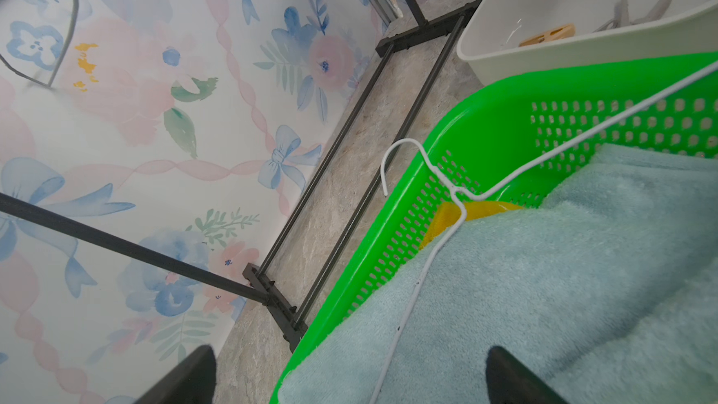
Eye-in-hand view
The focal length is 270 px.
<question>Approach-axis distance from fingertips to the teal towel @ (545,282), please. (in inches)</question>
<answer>About 2.2 inches.</answer>
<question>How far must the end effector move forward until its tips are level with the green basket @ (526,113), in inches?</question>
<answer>About 6.8 inches.</answer>
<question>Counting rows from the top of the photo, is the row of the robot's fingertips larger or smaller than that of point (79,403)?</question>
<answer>Smaller.</answer>
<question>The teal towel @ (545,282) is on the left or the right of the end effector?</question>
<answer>Right.</answer>
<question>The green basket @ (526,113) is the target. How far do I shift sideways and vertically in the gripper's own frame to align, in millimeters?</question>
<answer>Right by 143 millimeters and up by 45 millimeters.</answer>
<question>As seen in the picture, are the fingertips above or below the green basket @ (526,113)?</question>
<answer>Below.</answer>
